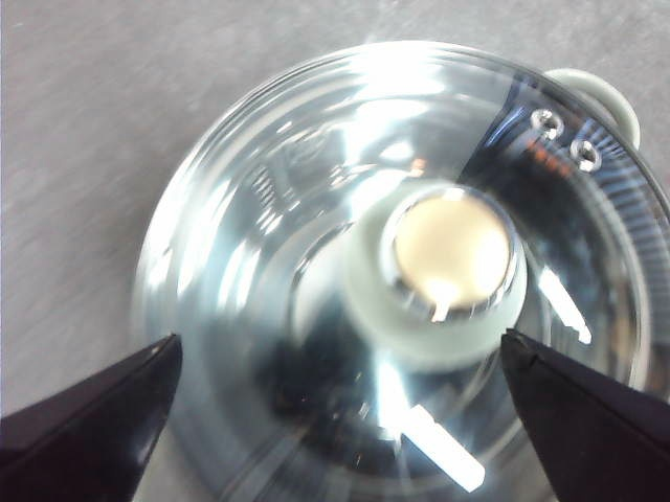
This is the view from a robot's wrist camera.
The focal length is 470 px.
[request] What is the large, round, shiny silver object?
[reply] A metal pot lid
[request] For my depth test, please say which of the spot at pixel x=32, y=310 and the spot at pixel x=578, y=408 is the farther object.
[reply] the spot at pixel x=32, y=310
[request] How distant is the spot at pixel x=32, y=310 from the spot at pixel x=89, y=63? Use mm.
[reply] 209 mm
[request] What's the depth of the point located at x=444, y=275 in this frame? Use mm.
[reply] 157 mm
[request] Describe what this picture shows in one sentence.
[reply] A shiny silver pot lid with a pale knob in its middle lies on a grey surface, seen from above between two dark gripper fingers.
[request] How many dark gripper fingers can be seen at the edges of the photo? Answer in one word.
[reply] Two
